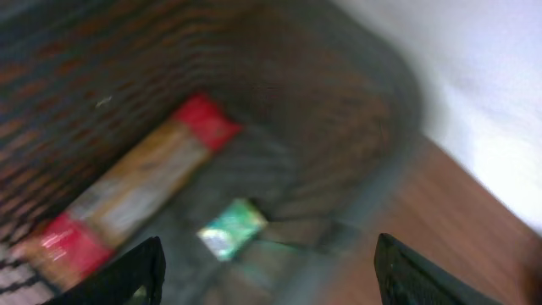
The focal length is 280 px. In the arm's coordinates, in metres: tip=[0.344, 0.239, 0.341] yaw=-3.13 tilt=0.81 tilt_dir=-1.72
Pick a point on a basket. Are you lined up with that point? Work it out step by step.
Basket: pixel (107, 59)
Spot straight below the gripper: (233, 251)
Offset right in the picture ≈ -0.146 m
Offset up in the picture ≈ 0.185 m
Picture right, in the arm's axes = (cos(yaw), sin(yaw)) = (cos(-3.13), sin(-3.13)) = (-1.000, -0.012)
Picture up, in the arm's axes = (-sin(yaw), cos(yaw)) = (0.012, -1.000)
Move = offset right × picture right + offset up × picture up = -0.146 × (-1.000, -0.012) + 0.185 × (0.012, -1.000) = (0.148, -0.183) m
New position = tip + move = (0.344, 0.239) + (0.148, -0.183) = (0.492, 0.056) m
Distance to move = √(0.148² + (-0.183)²) = 0.235 m
Lined up (within 0.02 m)? 0.235 ≥ 0.02, so no
